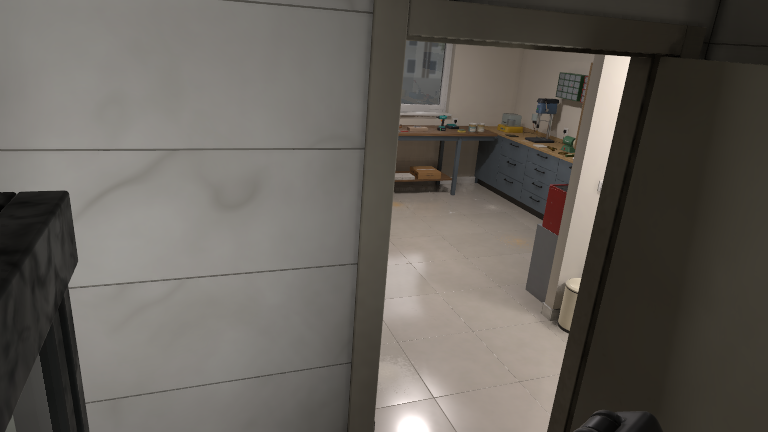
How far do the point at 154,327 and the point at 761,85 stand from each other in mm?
1488

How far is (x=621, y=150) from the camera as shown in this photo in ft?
5.263

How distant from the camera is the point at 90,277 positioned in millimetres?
1101

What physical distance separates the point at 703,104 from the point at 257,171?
3.654ft

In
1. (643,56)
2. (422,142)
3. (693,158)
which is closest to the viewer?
(693,158)

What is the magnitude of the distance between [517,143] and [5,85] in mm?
6273

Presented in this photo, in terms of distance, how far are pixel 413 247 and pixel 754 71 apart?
4173 millimetres

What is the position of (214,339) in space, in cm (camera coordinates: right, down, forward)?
(-40.9, 29.8, 124.9)

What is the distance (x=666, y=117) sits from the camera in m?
1.410

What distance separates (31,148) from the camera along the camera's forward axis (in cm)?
98.3

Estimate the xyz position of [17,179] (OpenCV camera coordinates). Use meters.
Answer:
(-0.703, -0.070, 0.993)

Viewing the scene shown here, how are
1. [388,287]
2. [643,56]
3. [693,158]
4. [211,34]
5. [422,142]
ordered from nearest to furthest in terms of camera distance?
[211,34] < [693,158] < [643,56] < [388,287] < [422,142]

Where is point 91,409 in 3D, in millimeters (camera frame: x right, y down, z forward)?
(-680, 450, 1203)

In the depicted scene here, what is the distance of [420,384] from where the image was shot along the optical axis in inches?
126.71

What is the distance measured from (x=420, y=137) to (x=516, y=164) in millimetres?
1302

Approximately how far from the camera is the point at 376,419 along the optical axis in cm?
290.0

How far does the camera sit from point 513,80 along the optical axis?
7442 mm

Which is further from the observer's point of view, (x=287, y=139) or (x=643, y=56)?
(x=643, y=56)

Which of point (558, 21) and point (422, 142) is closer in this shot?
point (558, 21)

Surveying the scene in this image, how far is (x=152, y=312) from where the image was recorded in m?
1.174

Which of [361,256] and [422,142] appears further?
[422,142]

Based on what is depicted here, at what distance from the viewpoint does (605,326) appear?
166.0cm

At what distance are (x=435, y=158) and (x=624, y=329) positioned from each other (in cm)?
597.2
